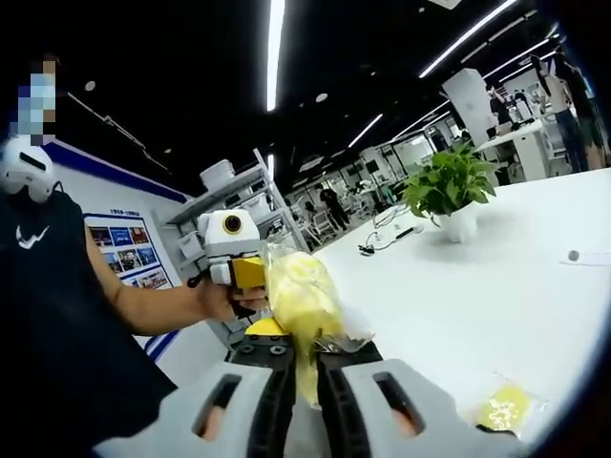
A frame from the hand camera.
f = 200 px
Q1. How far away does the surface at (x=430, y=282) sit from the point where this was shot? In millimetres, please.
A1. 496 mm

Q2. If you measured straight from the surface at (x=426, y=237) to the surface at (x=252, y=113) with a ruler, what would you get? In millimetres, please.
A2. 2870 mm

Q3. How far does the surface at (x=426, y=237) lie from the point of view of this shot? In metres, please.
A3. 0.790 m

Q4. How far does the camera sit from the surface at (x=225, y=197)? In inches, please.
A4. 96.8 in

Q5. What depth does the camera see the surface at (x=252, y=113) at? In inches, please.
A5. 103.0 in

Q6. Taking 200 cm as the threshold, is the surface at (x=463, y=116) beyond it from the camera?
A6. yep

